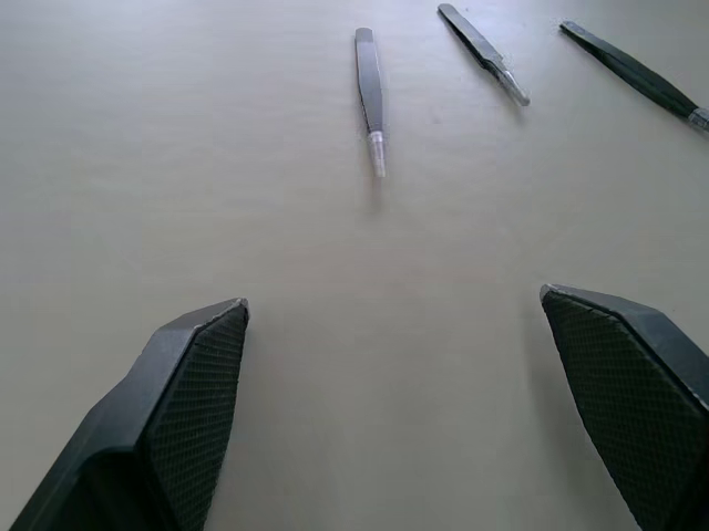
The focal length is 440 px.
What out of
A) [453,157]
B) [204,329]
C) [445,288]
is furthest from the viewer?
[453,157]

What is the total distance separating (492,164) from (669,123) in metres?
0.082

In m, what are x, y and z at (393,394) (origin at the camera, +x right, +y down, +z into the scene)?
(0.009, 0.029, 0.096)

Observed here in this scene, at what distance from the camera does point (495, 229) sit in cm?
12.5

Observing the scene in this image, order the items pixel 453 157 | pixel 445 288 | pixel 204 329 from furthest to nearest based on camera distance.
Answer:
pixel 453 157 → pixel 445 288 → pixel 204 329

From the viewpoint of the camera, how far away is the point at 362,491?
8.5 cm

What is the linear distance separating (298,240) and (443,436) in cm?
6.2

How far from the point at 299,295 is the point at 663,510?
0.263ft

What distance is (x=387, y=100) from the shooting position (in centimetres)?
16.3

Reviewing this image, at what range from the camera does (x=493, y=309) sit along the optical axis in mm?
109

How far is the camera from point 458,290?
0.112m

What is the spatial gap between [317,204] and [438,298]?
4.5cm

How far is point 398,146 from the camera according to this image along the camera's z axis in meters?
0.147

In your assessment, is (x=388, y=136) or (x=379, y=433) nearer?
(x=379, y=433)

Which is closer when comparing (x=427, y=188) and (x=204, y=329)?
(x=204, y=329)

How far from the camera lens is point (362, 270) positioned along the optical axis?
11.6 cm

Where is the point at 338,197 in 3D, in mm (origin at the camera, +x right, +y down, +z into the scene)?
(-5, -20, 131)

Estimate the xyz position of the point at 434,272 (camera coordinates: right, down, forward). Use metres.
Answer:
(0.021, 0.003, 0.116)

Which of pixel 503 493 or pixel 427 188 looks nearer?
pixel 503 493

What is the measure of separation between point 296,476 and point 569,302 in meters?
0.065

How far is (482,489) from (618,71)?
181mm

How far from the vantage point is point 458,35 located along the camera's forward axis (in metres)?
0.197

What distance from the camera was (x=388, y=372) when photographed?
0.324 feet
